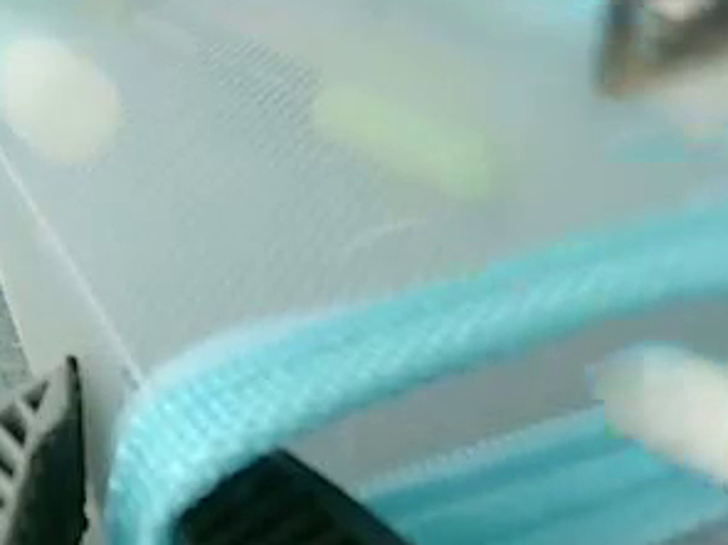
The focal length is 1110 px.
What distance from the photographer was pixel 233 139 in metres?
0.209

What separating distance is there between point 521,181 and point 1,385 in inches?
4.23

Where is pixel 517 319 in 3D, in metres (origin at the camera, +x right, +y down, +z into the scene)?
(0.014, 0.004, 0.110)

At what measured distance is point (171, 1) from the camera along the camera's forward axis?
0.811 ft

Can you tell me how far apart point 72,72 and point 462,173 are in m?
0.083

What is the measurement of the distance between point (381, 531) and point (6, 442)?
3.8 centimetres

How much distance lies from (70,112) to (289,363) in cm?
12.7

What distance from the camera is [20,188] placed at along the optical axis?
0.643ft

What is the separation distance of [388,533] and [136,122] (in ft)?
0.424

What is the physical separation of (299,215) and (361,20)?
0.066 m

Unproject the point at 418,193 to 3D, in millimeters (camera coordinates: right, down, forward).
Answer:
(10, -14, 206)

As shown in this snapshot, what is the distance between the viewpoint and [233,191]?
0.198 meters

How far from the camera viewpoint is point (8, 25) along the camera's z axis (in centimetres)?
23.9

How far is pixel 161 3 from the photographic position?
24.6cm

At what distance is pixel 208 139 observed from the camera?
20.8 cm

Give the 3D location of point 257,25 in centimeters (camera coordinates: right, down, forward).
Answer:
(-2.3, -5.4, 24.0)

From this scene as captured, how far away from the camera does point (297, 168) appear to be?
20.6cm

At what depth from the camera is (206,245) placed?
7.36 inches
